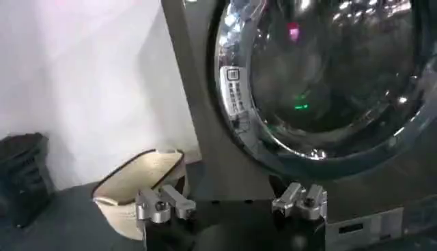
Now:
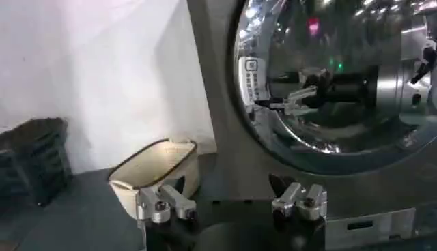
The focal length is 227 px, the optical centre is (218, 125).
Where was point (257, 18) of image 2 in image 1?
[237, 25]
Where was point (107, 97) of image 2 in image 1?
[89, 109]
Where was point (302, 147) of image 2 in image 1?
[289, 154]
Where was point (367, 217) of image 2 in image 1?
[357, 220]
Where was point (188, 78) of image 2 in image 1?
[173, 86]
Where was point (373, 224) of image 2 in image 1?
[364, 226]
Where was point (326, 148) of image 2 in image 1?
[313, 154]
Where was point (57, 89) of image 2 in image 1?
[35, 103]
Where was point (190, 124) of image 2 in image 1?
[177, 133]
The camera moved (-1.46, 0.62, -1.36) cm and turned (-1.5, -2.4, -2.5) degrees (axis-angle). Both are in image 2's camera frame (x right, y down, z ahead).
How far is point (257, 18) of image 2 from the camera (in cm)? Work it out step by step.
In image 1: (237, 25)
Lens distortion: small
Corrected for the turn = (237, 25) rotated by (1.5, 2.4, 2.5) degrees = (251, 18)
Shift in x = 251 - 257 = -6 px, too small to triangulate
Depth by eye: about 42.1 cm
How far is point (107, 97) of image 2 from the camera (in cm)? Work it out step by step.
In image 1: (89, 109)
Lens distortion: small
Corrected for the turn = (89, 109) rotated by (1.5, 2.4, 2.5) degrees = (102, 98)
Shift in x = 102 - 107 = -5 px, too small to triangulate
Depth by eye: about 102.5 cm
